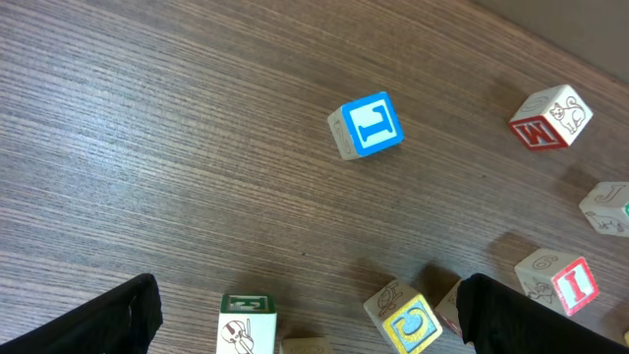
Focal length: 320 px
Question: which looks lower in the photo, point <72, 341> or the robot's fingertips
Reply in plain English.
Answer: In the photo, point <72, 341> appears lower than the robot's fingertips.

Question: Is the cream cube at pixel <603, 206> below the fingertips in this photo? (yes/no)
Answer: No.

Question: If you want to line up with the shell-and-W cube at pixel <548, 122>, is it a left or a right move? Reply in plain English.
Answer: To reach the shell-and-W cube at pixel <548, 122>, the hand has to go right.

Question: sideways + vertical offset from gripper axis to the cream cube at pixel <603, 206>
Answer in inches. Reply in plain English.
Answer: The sideways and vertical offset from the gripper's axis to the cream cube at pixel <603, 206> is 8.3 inches to the right and 1.9 inches down.

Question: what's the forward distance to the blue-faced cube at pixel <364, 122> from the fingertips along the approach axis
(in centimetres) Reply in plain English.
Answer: To be level with the blue-faced cube at pixel <364, 122>, the gripper must still advance 10.5 centimetres.

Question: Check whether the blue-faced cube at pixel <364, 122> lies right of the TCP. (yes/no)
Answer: Yes

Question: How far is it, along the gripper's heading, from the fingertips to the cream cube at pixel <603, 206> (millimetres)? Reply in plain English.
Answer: Along where the gripper points, the separation between its tips and the cream cube at pixel <603, 206> is 128 millimetres.

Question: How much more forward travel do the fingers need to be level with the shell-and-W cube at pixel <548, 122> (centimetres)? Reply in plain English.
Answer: Moving straight along its axis, the tool tip reaches the level of the shell-and-W cube at pixel <548, 122> after 13.3 centimetres.

